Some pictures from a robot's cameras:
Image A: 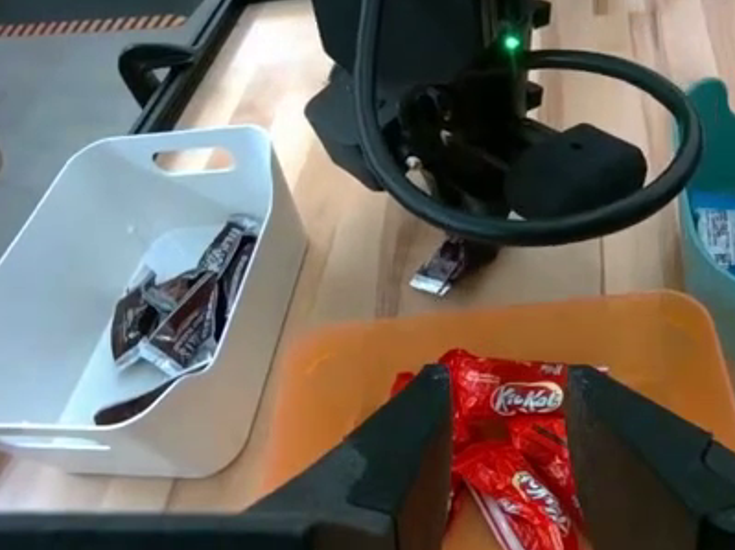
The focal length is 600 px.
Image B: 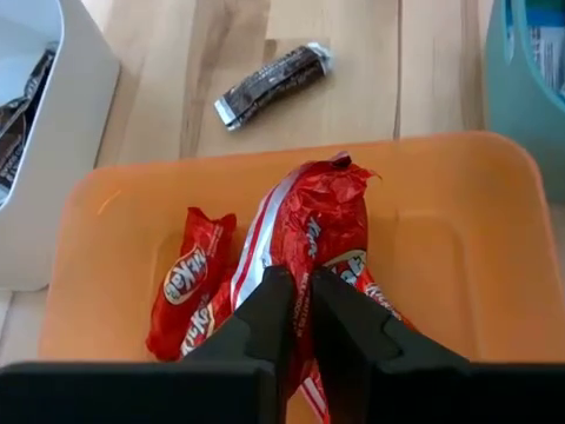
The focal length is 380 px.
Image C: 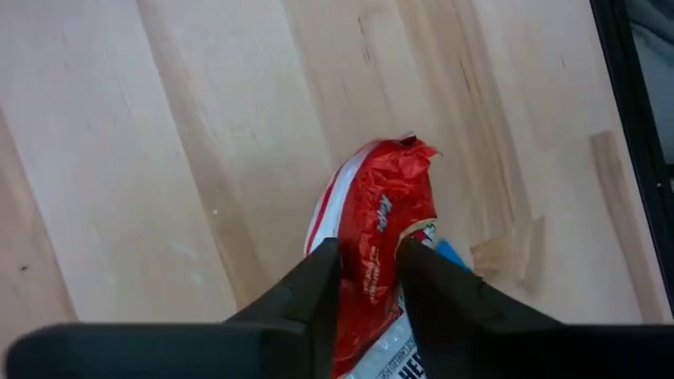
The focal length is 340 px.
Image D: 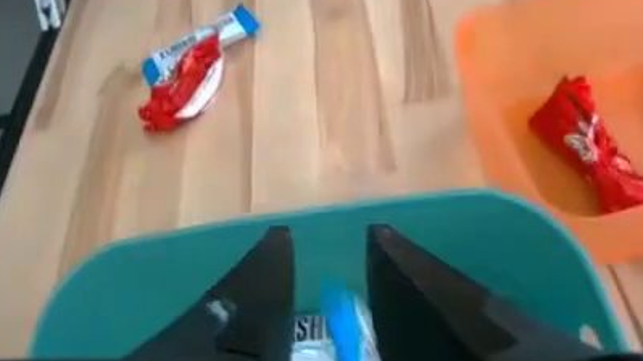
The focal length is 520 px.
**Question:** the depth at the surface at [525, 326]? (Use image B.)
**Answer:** Looking through the camera, the surface at [525, 326] is about 138 mm away.

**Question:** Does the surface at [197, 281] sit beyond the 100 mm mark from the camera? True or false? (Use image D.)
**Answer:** True

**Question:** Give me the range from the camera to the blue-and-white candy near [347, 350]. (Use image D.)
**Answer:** Relative to the camera, the blue-and-white candy near [347, 350] sits at a depth of 222 mm.

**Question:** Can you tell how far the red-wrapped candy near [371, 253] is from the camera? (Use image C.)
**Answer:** In camera coordinates, the red-wrapped candy near [371, 253] has a depth of 97 mm.

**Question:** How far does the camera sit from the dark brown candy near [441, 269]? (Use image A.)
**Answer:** From where the picture was taken, the dark brown candy near [441, 269] is about 352 mm away.

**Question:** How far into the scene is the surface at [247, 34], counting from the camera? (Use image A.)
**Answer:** The range from the camera to the surface at [247, 34] is 621 mm.

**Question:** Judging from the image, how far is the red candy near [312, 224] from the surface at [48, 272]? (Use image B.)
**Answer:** Taking depth into account, the red candy near [312, 224] and the surface at [48, 272] are 178 mm apart.

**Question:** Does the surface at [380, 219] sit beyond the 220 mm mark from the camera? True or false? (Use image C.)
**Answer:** False

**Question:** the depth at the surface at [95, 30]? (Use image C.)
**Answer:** Measured from the camera, the surface at [95, 30] is 102 mm away.

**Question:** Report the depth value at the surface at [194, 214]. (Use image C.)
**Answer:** Looking through the camera, the surface at [194, 214] is about 109 mm away.

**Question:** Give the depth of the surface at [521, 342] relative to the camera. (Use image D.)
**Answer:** The depth of the surface at [521, 342] is 64 mm.

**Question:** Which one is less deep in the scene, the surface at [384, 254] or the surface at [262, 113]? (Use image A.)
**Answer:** Looking at the surface at [384, 254] and the surface at [262, 113], what sits nearer the lens is the surface at [384, 254].

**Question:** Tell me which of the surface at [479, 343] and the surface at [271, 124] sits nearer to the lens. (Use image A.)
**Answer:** Measured from the camera, the closer of the surface at [479, 343] and the surface at [271, 124] is the surface at [479, 343].

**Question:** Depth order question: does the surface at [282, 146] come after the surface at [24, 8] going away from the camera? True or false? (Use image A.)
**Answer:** False

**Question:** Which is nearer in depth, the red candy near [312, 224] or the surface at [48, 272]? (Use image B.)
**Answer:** Of the surface at [48, 272] and the red candy near [312, 224], the one nearer the lens is the red candy near [312, 224].

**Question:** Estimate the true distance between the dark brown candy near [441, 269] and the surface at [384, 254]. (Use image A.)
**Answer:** The Euclidean distance from the dark brown candy near [441, 269] to the surface at [384, 254] measures 48 mm.

